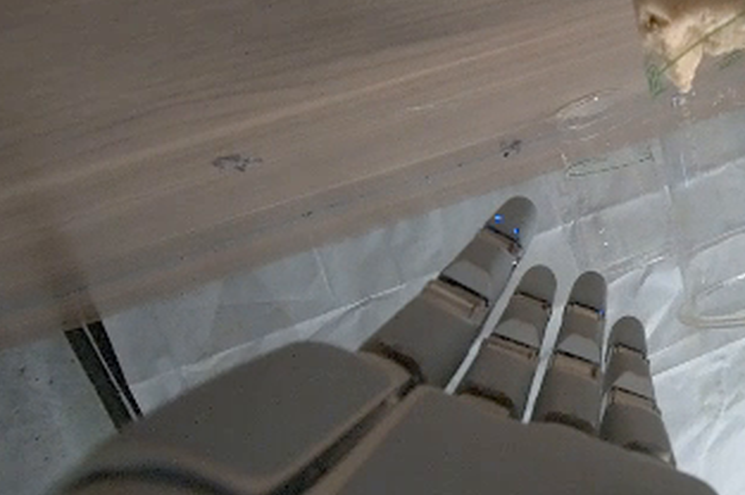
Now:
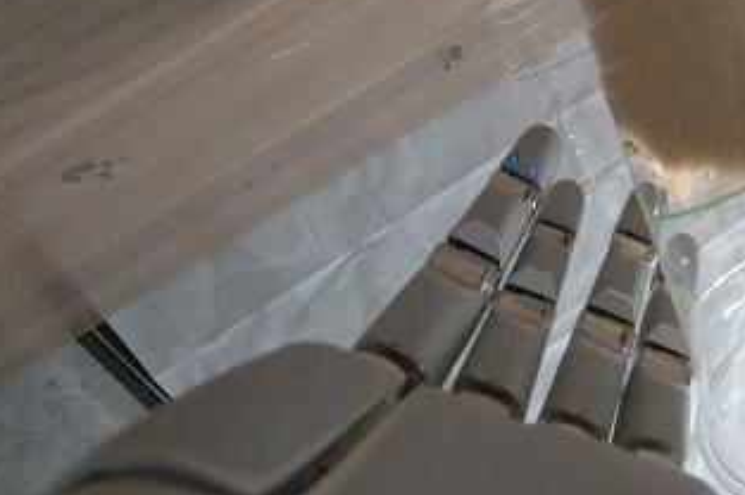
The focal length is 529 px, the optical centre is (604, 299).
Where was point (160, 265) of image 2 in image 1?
[187, 273]
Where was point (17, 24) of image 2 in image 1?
[293, 45]
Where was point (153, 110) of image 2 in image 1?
[305, 128]
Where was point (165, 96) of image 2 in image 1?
[320, 119]
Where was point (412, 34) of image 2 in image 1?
[495, 120]
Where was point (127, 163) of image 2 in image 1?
[255, 165]
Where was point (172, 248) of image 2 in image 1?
[208, 259]
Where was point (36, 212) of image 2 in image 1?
[167, 188]
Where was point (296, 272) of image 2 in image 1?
[301, 310]
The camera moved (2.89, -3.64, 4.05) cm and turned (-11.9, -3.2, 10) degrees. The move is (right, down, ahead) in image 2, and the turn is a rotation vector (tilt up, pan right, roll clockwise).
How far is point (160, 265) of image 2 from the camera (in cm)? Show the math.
Same point in image 1: (187, 273)
Lens distortion: small
With the camera's turn undone = (187, 273) rotated by (11.9, 3.2, -10) degrees = (219, 234)
Parallax in x = 219 - 160 = 59 px
Pixels from centre = 219 - 604 = -385 px
Depth = (focal length · move right - pixels from centre · move ahead) / parallax = (529 · 2.89 - (-385) · 4.05) / 59 = (1528.81 - (-1559.25)) / 59 = 3088.06 / 59 = 52.3 cm
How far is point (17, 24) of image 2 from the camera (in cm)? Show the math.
Same point in image 1: (293, 45)
Lens distortion: small, but non-square pixels can throw off triangulation
Estimated depth ≈ 12.7 cm
